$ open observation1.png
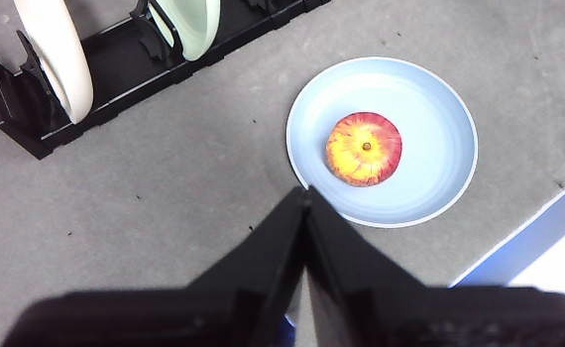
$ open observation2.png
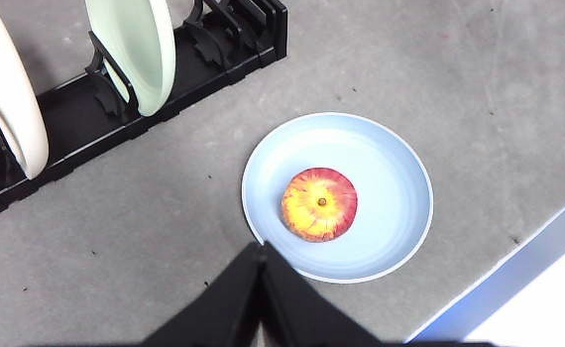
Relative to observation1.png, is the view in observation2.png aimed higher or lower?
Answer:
Higher
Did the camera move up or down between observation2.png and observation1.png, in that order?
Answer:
Down
